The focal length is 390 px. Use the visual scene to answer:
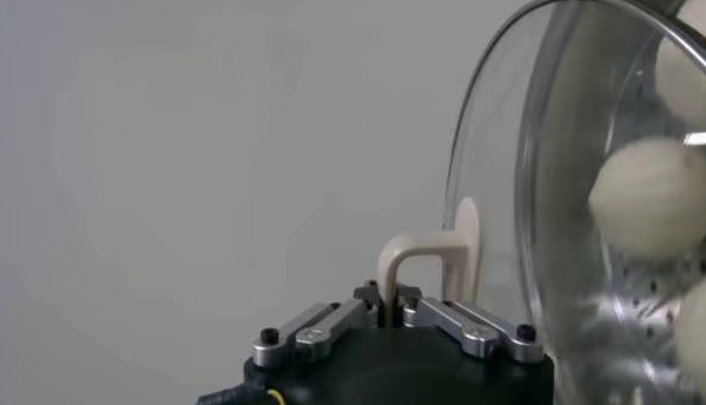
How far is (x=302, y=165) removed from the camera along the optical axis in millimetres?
511

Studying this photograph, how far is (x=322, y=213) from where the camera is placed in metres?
0.512

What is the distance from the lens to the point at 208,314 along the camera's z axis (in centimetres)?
54.1

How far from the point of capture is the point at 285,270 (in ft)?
1.712

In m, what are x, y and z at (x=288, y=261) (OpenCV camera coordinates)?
(-0.086, 0.079, 0.521)

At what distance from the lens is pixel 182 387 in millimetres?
545

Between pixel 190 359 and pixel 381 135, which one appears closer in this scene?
pixel 381 135

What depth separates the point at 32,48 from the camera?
0.534 m

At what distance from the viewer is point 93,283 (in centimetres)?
55.6

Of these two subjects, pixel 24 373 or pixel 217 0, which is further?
pixel 24 373

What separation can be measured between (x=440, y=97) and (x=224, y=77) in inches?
11.18

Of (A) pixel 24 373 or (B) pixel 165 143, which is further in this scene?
(A) pixel 24 373

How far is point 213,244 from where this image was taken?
1.754ft

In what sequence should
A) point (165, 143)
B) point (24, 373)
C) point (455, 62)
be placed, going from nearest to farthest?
1. point (455, 62)
2. point (165, 143)
3. point (24, 373)

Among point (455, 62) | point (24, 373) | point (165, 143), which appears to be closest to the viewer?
point (455, 62)

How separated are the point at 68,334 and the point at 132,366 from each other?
0.105 m

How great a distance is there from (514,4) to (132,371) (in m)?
0.713

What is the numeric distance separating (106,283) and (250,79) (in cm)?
35.2

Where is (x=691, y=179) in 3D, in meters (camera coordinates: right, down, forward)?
(0.195, -0.013, 0.218)

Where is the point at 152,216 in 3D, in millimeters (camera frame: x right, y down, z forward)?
(-277, 19, 542)

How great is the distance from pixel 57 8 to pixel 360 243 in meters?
0.515

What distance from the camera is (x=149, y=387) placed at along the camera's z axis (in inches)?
21.79

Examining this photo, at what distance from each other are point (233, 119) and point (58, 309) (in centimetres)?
37.6
